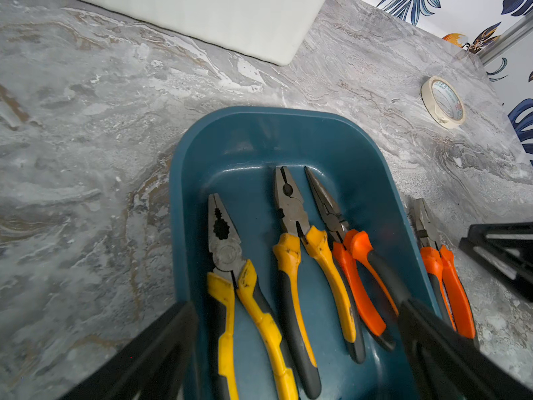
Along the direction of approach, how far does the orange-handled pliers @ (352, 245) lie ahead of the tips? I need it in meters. 0.082
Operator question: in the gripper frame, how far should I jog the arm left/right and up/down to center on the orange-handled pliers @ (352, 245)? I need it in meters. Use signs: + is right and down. 0.045, 0.035
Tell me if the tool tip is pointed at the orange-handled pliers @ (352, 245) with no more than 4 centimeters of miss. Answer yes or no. No.
